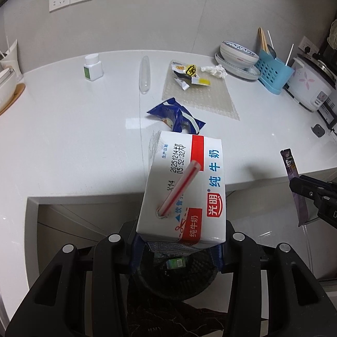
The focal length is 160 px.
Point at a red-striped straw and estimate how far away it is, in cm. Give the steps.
Location: (179, 189)
Opposite edges: (158, 217), (197, 162)
Size in pixels = sqrt((197 - 158)^2 + (217 - 162)^2) = 67 px
Actual size: about 3.0 cm
Depth = focal length * actual size / size in pixels = 160 * 3.0 / 67 = 7.2 cm
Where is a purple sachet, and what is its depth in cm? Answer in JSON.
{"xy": [291, 166], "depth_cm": 16.5}
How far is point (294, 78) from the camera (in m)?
0.469
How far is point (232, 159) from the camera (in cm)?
27.1
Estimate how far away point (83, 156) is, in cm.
22.2
